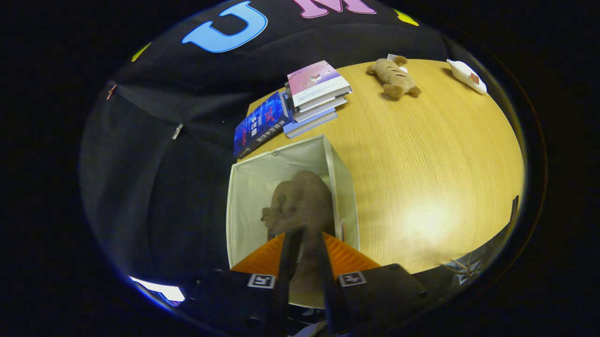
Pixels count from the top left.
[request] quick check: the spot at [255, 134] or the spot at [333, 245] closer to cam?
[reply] spot at [333, 245]
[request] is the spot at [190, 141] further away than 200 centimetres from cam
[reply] No
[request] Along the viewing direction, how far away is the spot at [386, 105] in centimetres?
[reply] 35.5
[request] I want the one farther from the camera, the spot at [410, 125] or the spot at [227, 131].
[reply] spot at [227, 131]
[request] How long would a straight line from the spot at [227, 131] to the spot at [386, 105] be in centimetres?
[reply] 93.2
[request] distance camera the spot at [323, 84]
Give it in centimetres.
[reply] 35.6
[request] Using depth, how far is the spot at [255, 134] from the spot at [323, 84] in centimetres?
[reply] 28.5
